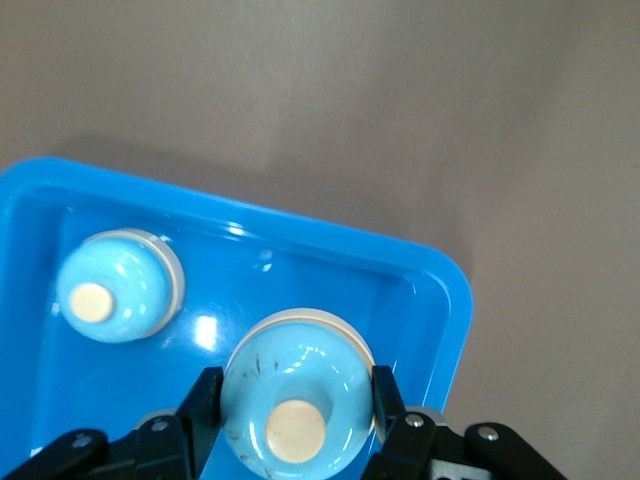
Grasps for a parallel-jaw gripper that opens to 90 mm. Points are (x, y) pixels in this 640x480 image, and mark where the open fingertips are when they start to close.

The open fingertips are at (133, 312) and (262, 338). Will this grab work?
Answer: No

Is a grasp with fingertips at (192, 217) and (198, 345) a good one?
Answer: No

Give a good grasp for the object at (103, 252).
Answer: [[51, 276], [209, 299]]

